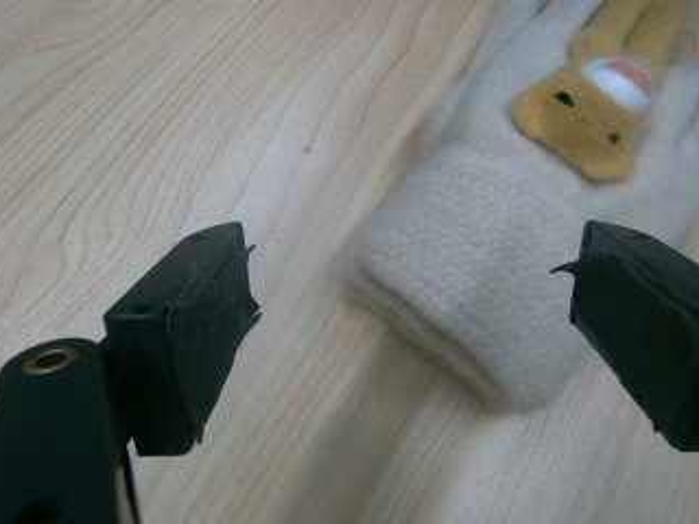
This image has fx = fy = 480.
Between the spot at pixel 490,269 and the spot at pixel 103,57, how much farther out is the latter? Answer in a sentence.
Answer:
It's 0.069 meters farther away.
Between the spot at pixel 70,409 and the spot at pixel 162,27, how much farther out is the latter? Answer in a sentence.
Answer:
It's 0.150 meters farther away.
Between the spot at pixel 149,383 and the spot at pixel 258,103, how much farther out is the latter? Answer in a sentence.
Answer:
It's 0.124 meters farther away.
